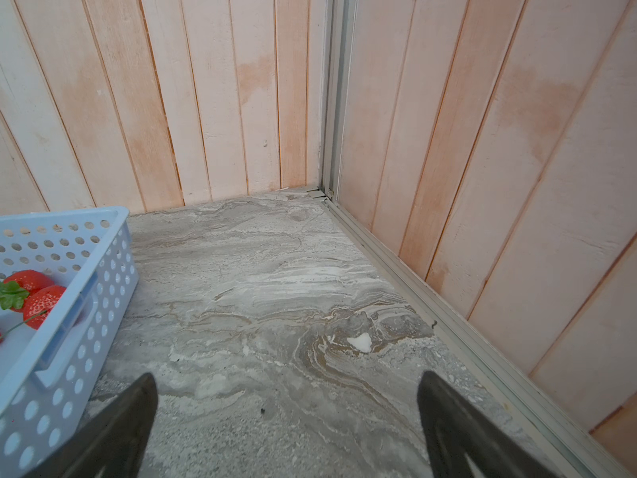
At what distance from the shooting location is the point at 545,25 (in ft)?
0.733

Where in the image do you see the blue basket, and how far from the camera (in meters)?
(114, 249), 0.223 meters

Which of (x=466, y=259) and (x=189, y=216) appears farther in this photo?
(x=189, y=216)

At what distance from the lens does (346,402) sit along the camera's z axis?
0.685ft

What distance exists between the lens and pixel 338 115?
0.478 m

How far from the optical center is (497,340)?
1.012 feet

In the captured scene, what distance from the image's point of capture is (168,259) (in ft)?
1.064

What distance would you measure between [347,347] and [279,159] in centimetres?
35.0

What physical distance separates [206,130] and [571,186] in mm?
446

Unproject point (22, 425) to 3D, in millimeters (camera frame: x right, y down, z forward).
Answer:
(-155, 92, 125)

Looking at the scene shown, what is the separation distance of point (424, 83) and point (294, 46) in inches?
8.58

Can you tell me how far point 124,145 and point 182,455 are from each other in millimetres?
409

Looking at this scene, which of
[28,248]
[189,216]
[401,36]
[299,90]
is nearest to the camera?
[28,248]

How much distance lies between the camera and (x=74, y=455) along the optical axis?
0.056 meters

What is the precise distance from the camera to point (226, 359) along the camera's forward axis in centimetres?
22.5

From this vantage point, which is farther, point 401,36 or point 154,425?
point 401,36

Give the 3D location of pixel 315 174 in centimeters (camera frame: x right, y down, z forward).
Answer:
(-0.9, -12.0, 53.4)

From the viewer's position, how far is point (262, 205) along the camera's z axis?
1.502 feet
